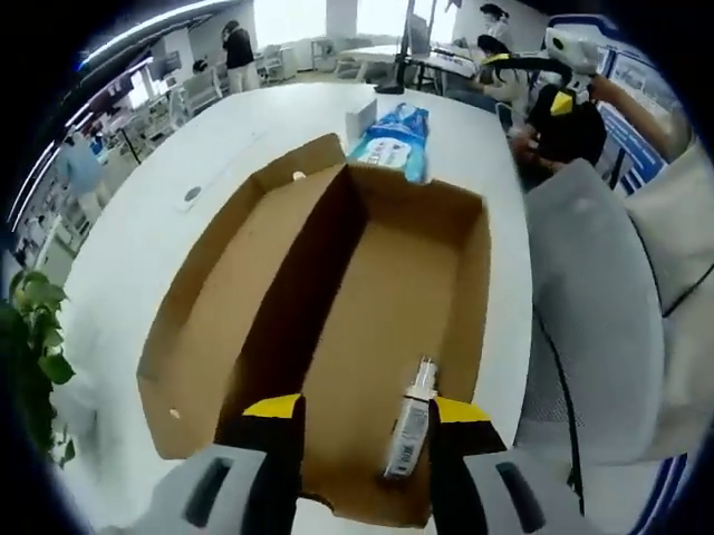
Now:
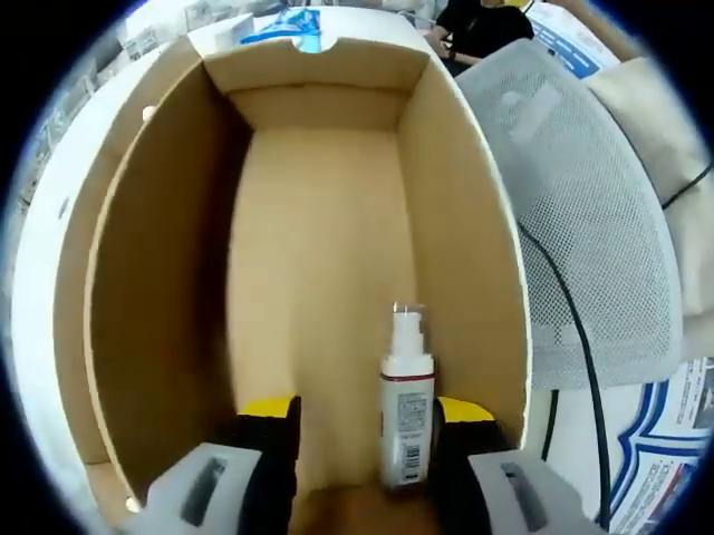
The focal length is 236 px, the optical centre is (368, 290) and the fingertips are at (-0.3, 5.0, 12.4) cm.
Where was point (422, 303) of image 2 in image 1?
[442, 363]
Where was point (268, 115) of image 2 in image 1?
[379, 210]
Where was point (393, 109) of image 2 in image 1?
[460, 233]
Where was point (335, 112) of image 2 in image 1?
[423, 225]
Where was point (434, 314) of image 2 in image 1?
[446, 369]
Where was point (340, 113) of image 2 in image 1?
[426, 226]
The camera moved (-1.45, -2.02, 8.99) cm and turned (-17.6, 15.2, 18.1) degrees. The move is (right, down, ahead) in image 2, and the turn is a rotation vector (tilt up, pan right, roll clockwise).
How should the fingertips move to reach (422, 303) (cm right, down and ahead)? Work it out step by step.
Match in image 1: (442, 363)
Lens distortion: too large to triangulate
Depth ≈ 14.7 cm
Right of the camera = (x − centre x) × depth / focal length = (422 − 368) × 14.7 / 236 = 3.4 cm
Down from the camera = (y − centre y) × depth / focal length = (303 − 290) × 14.7 / 236 = 0.8 cm
From the fingertips = (right, down, depth) − fingertips = (3.4, 0.8, 14.7) − (-0.3, 5.0, 12.4) = (3.7, -4.2, 2.3) cm
Is that point where the fingertips would close? no
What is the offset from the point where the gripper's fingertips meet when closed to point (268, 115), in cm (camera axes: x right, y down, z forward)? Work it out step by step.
Match in image 1: (379, 210)
Lens distortion: too large to triangulate
Depth ≈ 13.5 cm
Right of the camera ≈ -7.9 cm
Down from the camera ≈ -13.9 cm
From the fingertips = (right, down, depth) − fingertips = (-7.9, -13.9, 13.5) − (-0.3, 5.0, 12.4) = (-7.6, -18.9, 1.1) cm
Is that point where the fingertips would close? no
